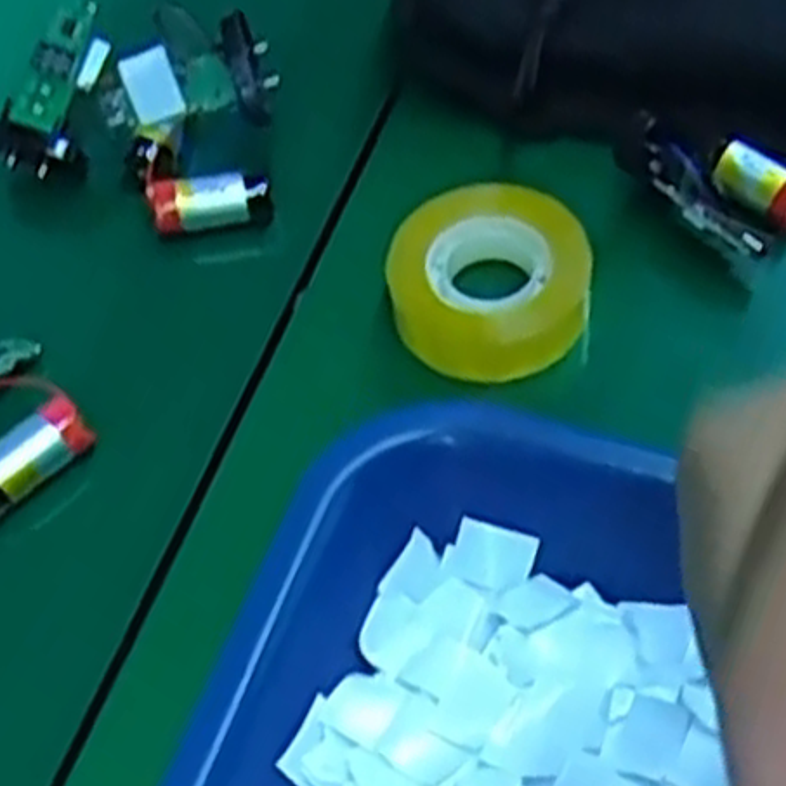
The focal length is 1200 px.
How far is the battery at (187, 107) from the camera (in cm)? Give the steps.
Opposite edges: (176, 6), (176, 238)
Real size ≈ 7.1 cm
Size in the image = 238 - 6 = 232 px
Depth = focal length · real size / size in the image = 1200 · 7.1 / 232 = 36.7 cm
